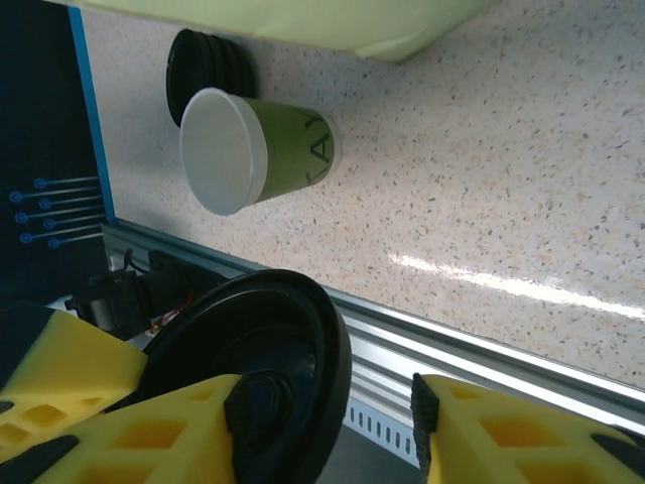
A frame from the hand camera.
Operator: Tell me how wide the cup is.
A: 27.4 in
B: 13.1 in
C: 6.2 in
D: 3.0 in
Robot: D
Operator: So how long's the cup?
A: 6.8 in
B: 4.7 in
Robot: B
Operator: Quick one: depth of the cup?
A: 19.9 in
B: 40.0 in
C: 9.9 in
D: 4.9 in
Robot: C
